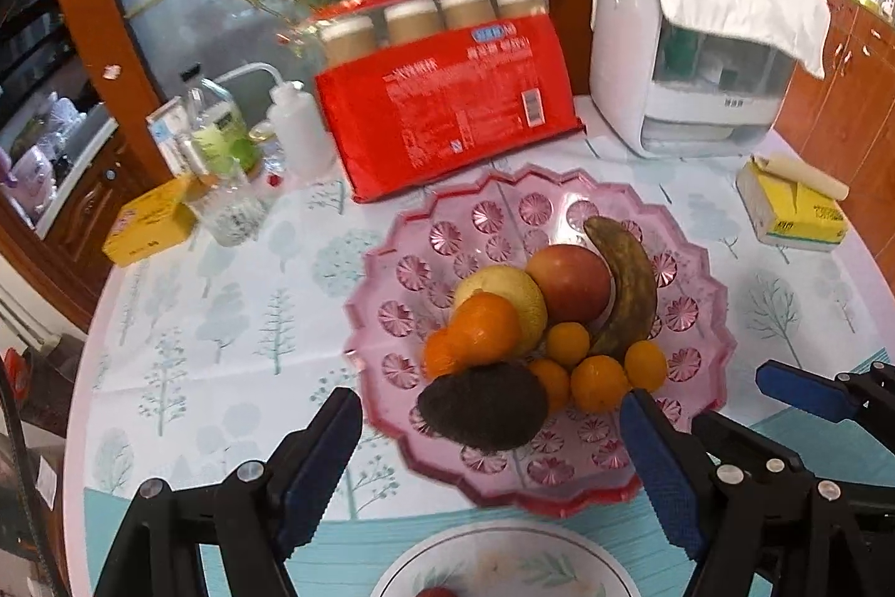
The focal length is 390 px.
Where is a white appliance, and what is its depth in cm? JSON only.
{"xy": [677, 87], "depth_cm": 33.4}
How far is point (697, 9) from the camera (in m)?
0.240
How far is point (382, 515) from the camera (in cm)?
24.2
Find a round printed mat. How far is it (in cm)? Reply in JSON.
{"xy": [551, 576], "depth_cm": 21.3}
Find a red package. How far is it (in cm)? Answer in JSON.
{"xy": [451, 112], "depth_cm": 36.6}
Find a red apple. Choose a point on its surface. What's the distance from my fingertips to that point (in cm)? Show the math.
Where the fingertips would meet: at (485, 392), depth ~ 13.1 cm
Red apple: at (570, 285), depth ~ 27.3 cm
Ahead = object depth - fingertip depth = 27.3 - 13.1 = 14.2 cm
Right of the fingertips ~ 6.1 cm
Down from the fingertips ~ -4.0 cm
Distance = sqrt(ahead**2 + right**2 + down**2) = sqrt(14.2**2 + 6.1**2 + (-4.0)**2) = 16.0 cm
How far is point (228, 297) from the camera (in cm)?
35.7
